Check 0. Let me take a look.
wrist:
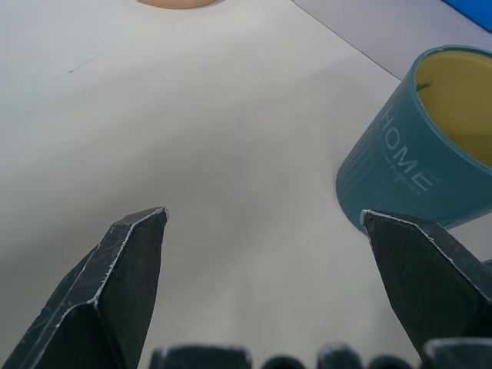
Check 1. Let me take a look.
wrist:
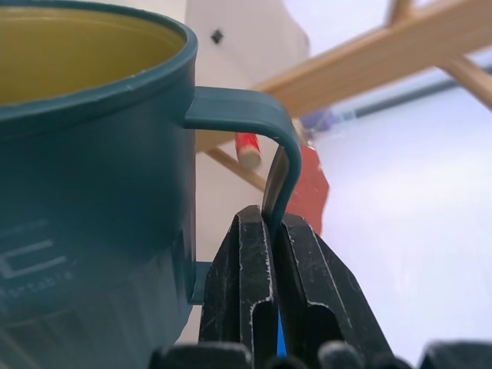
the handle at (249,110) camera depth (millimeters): 74
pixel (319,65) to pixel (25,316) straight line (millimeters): 138
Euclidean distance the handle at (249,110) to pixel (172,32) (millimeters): 39
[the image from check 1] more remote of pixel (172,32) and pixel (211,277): pixel (172,32)
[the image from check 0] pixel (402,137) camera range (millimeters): 142
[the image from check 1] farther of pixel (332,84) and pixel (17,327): pixel (332,84)
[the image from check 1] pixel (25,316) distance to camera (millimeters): 73
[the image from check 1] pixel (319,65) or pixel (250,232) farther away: pixel (319,65)
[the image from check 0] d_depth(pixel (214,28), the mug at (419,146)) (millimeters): 142
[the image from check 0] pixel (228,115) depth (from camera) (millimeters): 228
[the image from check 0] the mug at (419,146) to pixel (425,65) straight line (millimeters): 44
